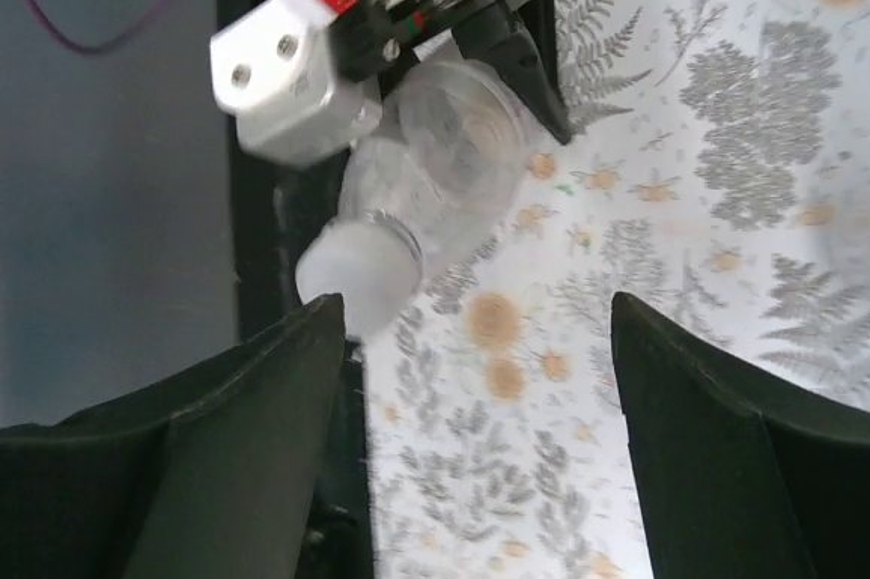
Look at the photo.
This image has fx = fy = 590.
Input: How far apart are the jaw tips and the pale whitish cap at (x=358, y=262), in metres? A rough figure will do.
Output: Distance is 0.04 m.
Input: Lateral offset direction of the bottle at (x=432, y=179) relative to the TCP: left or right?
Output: left
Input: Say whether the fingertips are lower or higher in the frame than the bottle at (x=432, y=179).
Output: In the frame, the fingertips appear lower than the bottle at (x=432, y=179).
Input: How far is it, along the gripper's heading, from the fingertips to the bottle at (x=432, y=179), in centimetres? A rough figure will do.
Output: 6 cm along the approach axis.
